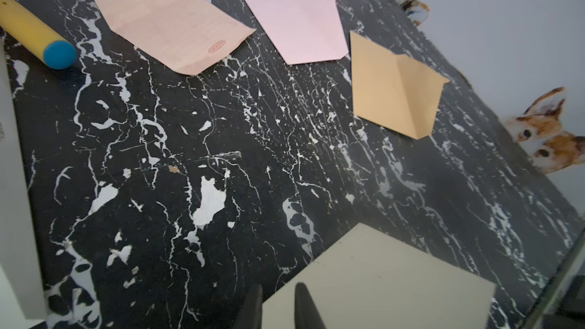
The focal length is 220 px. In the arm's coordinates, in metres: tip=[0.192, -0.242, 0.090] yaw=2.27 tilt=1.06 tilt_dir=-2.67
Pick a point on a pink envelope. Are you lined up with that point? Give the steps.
Pink envelope: pixel (294, 9)
Going straight down, the gripper lands at: (239, 303)
Gap right in the picture ≈ 0.052 m
Gap up in the picture ≈ 0.412 m
Picture right, in the arm's axes = (cos(yaw), sin(yaw)) = (cos(2.27), sin(2.27)) = (-0.644, 0.765)
Picture up, in the arm's axes = (-sin(yaw), cos(yaw)) = (-0.765, -0.644)
Move = gap right · picture right + gap up · picture up = 0.052 · (-0.644, 0.765) + 0.412 · (-0.765, -0.644) = (-0.349, -0.226) m
Goal = tip + move = (0.192, -0.242) + (-0.349, -0.226) = (-0.157, -0.468) m
Length of the move = √((-0.349)² + (-0.226)²) = 0.416 m
Lined up (within 0.02 m)? 0.416 ≥ 0.02, so no
